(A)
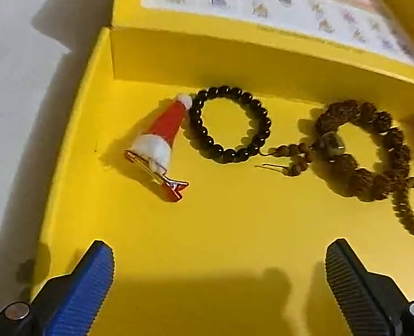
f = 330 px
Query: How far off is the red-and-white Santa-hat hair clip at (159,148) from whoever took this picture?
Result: approximately 20.8 cm
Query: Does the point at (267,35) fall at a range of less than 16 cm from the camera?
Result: no
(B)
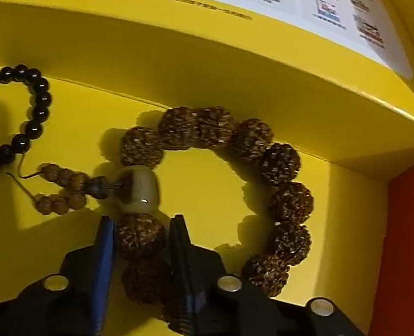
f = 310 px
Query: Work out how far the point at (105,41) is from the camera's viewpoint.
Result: approximately 12.1 cm
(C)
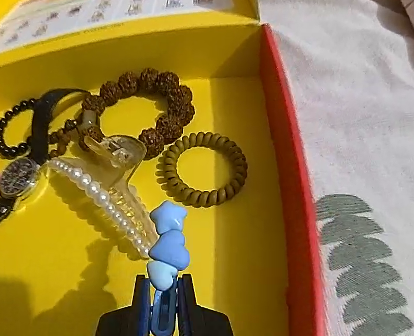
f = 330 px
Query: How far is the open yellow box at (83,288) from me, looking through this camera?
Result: approximately 18.3 cm
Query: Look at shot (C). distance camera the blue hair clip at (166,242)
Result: approximately 12.2 cm
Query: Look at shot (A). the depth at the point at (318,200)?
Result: approximately 23.8 cm
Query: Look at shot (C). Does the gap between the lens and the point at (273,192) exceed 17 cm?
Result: yes
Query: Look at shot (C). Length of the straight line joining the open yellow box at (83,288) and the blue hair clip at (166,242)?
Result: approximately 9.8 cm
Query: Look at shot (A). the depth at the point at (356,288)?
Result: approximately 8.6 cm
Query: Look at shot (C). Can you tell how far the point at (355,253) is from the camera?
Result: approximately 18.7 cm
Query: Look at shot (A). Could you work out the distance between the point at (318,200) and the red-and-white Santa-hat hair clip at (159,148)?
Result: approximately 12.2 cm
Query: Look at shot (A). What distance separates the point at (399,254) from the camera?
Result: approximately 22.7 cm
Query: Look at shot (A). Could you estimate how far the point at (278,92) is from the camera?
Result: approximately 27.2 cm
